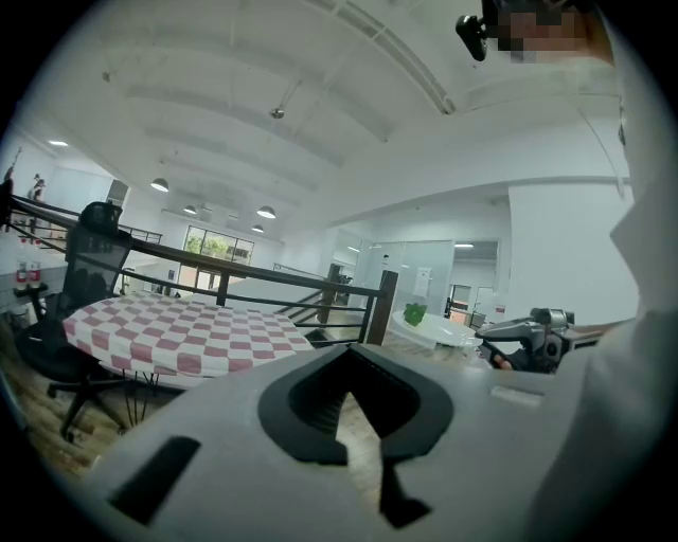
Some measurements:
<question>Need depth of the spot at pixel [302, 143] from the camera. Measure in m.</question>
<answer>3.07</answer>
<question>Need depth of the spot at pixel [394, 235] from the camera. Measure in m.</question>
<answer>4.63</answer>
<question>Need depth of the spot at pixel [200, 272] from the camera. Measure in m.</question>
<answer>6.33</answer>
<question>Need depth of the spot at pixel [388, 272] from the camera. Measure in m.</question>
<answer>2.05</answer>
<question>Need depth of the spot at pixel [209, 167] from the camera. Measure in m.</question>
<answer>3.90</answer>
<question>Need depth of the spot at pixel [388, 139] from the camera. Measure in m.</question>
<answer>2.42</answer>
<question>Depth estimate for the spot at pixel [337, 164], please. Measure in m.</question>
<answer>3.66</answer>
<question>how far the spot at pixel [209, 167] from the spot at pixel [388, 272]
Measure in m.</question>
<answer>6.42</answer>
